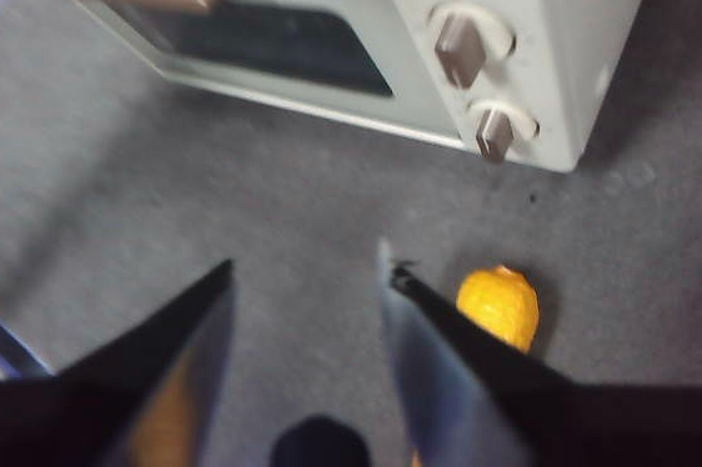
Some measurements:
Operator: Does reaching the corn mean moving the hand left or right?
Robot: Right, I think.
Operator: What's the approach-axis offset to the corn from the fingertips (m)?
Robot: 0.138 m more.
Operator: In the wrist camera's image, what's the vertical gap between the corn and the gripper's pointing direction (m)?
Robot: Move 0.107 m down.
